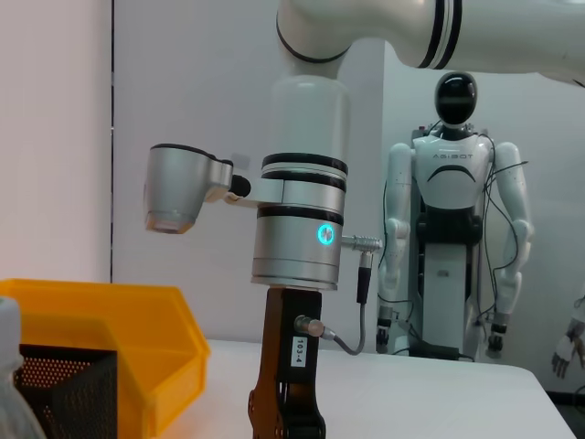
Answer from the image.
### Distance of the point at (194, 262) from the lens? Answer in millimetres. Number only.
807

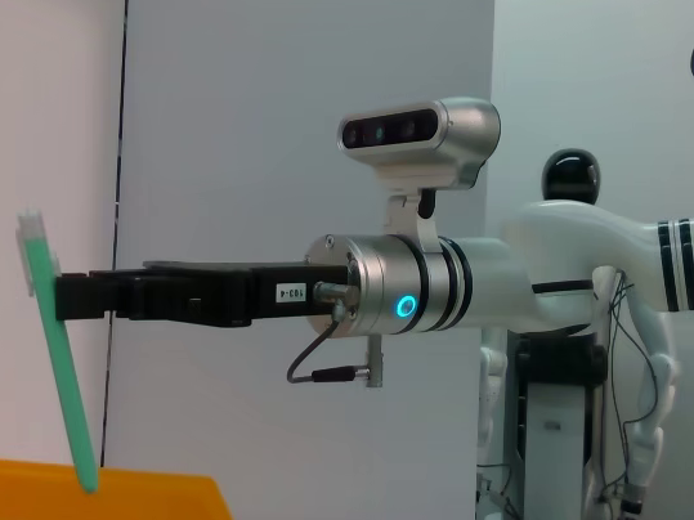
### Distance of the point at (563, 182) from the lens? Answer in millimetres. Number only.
2105

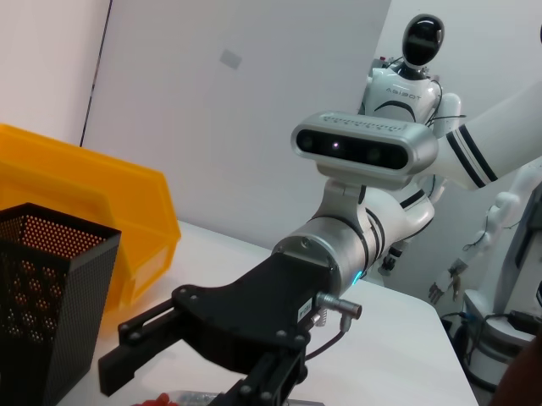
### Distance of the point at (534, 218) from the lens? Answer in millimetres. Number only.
2299

